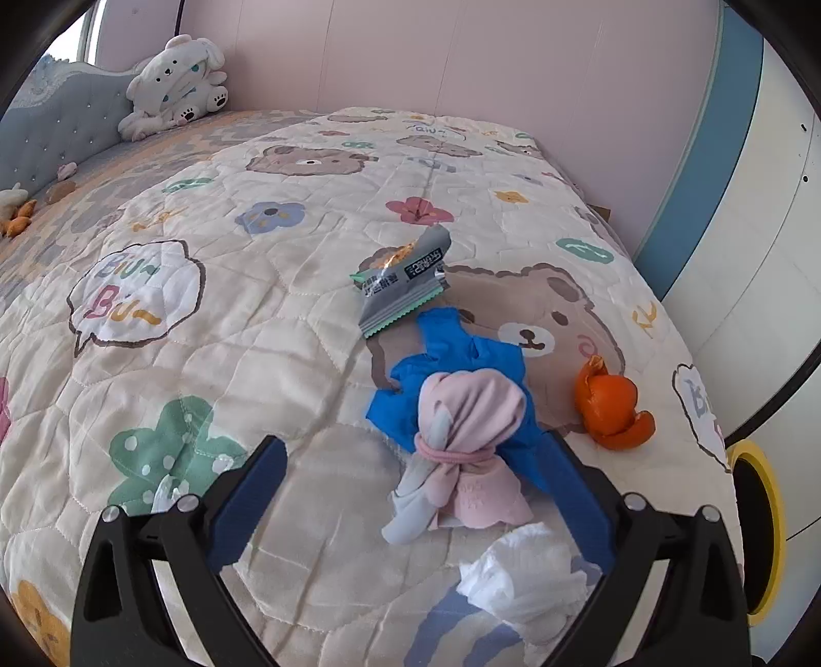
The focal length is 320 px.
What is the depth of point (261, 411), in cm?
15.4
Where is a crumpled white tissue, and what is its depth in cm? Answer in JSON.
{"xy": [529, 580], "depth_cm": 8.3}
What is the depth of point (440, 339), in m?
0.189
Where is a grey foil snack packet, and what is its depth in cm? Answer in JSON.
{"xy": [401, 282], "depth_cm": 18.9}
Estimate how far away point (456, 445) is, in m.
0.114
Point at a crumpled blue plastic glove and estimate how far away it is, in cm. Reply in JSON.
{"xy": [452, 359], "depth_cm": 17.4}
